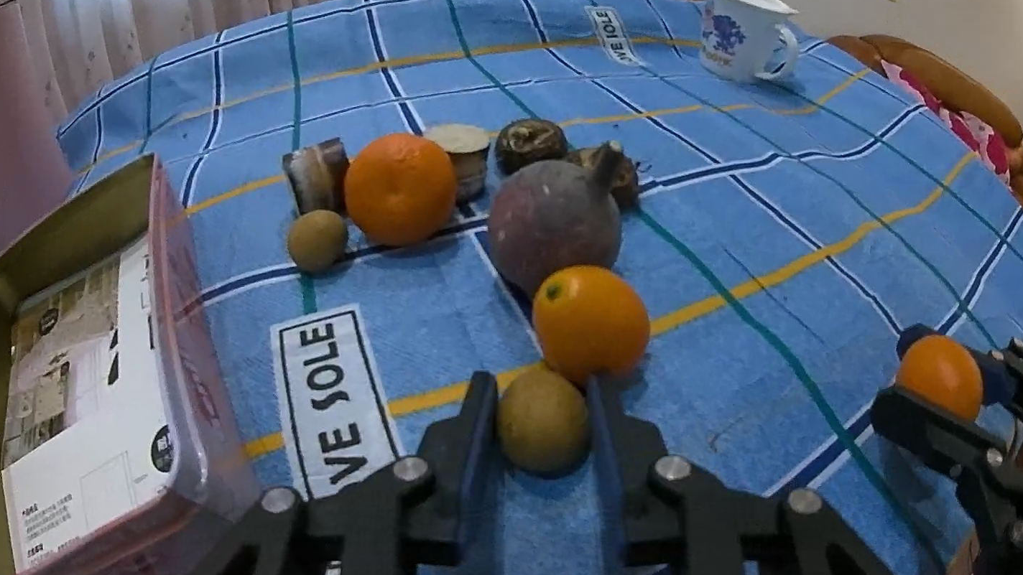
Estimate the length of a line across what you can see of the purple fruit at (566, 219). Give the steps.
Physical span ≈ 4.5 cm
Edges: (489, 241), (616, 206)
Span in pixels = √((616 - 489)² + (241 - 206)²) = 132 px
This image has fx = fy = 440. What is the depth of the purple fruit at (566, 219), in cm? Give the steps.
Distance = focal length × physical span / span in pixels = 440 × 4.5 / 132 = 15.0 cm
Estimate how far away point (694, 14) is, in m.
0.445
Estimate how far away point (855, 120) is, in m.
0.333
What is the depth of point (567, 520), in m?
0.105
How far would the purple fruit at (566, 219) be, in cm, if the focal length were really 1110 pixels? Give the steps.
Distance = focal length × physical span / span in pixels = 1110 × 4.5 / 132 = 37.8 cm
